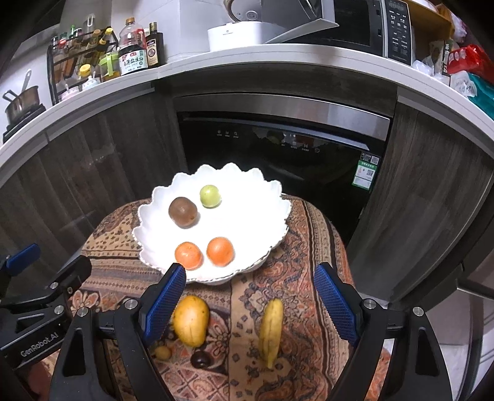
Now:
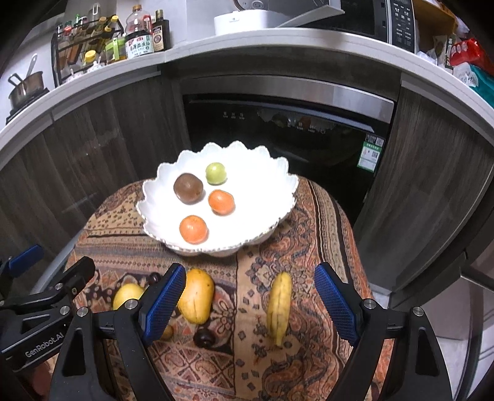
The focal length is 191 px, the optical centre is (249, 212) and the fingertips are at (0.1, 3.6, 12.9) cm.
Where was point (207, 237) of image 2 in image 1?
[201, 263]
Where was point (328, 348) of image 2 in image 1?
[318, 369]
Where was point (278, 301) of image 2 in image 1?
[269, 327]
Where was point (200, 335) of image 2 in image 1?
[197, 357]
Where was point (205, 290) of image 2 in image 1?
[200, 317]
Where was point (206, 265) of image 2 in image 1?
[201, 291]
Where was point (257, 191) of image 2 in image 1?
[251, 214]
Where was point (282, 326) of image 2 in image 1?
[273, 350]
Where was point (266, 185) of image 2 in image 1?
[260, 208]
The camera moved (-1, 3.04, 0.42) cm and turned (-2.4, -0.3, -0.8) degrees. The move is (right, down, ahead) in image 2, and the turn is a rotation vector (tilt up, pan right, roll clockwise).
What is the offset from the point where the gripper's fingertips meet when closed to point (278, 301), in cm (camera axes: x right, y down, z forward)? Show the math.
Match in image 1: (269, 327)
Lens distortion: too large to triangulate
Estimated depth: about 21.2 cm
Right of the camera: about 3.5 cm
Down from the camera: about 10.8 cm
Offset = (right, down, depth) - fingertips = (3.5, 10.8, 21.2) - (0.1, 3.6, 12.9) = (3.4, 7.2, 8.3) cm
If I closed now, would that point be between the fingertips? no
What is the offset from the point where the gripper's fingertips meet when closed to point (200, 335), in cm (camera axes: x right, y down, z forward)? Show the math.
Match in image 1: (197, 357)
Lens distortion: too large to triangulate
Estimated depth: about 18.8 cm
Right of the camera: about -5.8 cm
Down from the camera: about 14.6 cm
Offset = (right, down, depth) - fingertips = (-5.8, 14.6, 18.8) - (0.1, 3.6, 12.9) = (-5.9, 11.0, 5.9) cm
If I closed now, would that point be between the fingertips? no
